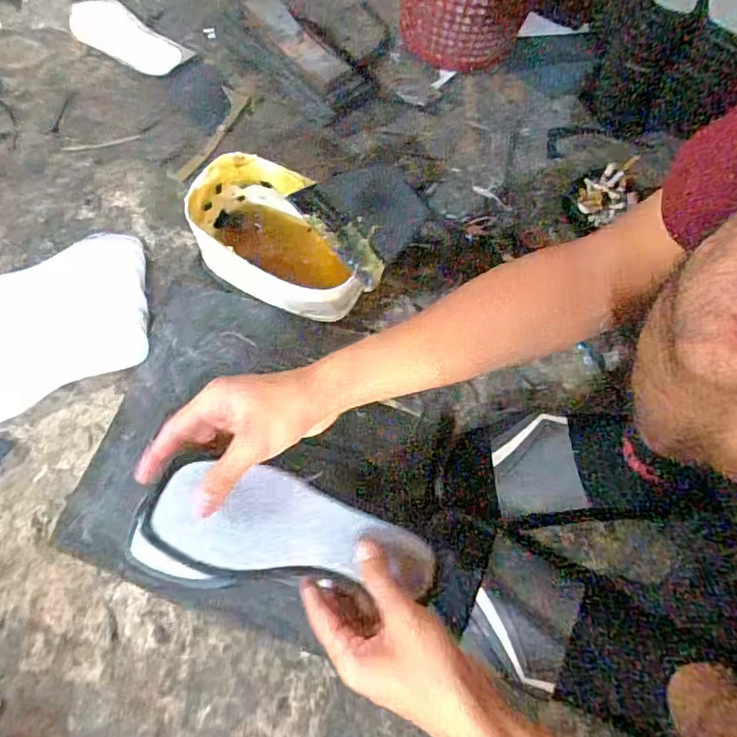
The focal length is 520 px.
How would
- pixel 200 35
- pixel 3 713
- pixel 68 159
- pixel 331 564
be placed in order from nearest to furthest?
1. pixel 331 564
2. pixel 3 713
3. pixel 68 159
4. pixel 200 35

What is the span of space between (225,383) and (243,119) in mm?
456

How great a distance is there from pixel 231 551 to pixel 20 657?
0.928 feet

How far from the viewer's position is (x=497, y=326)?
16.24 inches

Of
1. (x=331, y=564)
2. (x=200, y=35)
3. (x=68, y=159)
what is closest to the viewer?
(x=331, y=564)

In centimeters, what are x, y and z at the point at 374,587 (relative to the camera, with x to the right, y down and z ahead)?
(0.1, 15.1, 40.3)

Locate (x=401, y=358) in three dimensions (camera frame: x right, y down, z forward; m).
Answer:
(0.023, -0.012, 0.408)

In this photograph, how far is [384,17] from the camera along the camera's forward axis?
0.766m

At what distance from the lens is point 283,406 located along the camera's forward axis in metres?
0.382

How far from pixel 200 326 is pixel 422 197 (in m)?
0.330

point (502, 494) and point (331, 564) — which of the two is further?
point (502, 494)

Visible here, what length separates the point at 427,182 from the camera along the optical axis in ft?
2.215

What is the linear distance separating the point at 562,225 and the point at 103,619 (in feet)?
2.169

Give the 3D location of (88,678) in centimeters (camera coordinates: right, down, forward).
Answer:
(-25.7, 27.5, 49.9)

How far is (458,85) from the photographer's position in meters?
0.720

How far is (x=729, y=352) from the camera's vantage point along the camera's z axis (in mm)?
209

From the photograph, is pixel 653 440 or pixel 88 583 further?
pixel 88 583

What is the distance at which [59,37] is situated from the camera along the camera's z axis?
691 millimetres

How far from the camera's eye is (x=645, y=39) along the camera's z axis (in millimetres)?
656

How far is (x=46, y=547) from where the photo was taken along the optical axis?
0.531 meters

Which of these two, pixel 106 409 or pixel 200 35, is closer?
pixel 106 409

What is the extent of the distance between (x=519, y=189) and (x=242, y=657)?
619 millimetres

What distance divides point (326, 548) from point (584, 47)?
722mm
